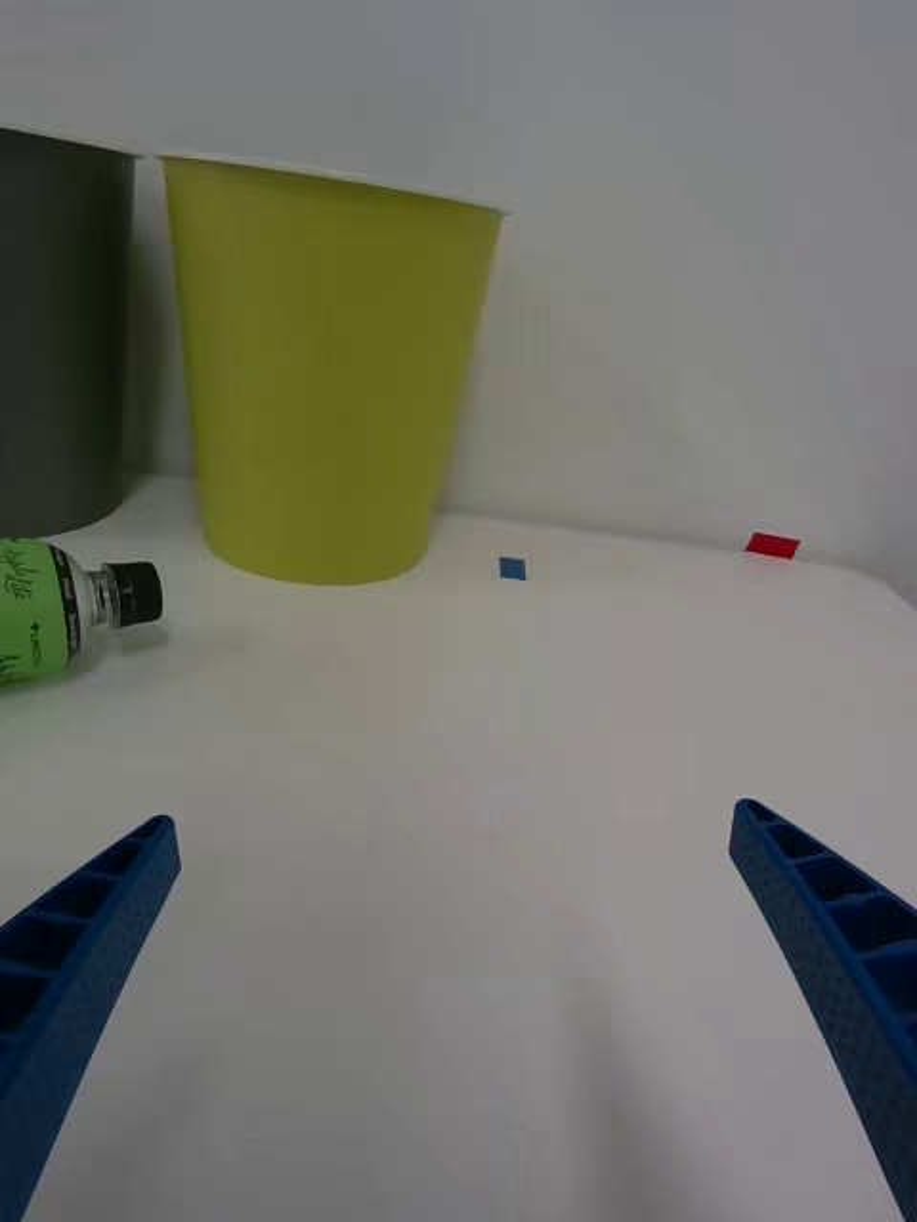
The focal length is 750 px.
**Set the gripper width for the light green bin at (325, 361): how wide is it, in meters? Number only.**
0.170

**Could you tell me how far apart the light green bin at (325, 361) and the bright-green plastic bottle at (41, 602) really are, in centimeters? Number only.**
19.0

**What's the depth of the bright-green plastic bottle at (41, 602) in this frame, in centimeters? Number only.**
32.0

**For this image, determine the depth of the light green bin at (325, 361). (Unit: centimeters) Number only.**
40.5

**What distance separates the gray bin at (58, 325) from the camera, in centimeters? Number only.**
43.1

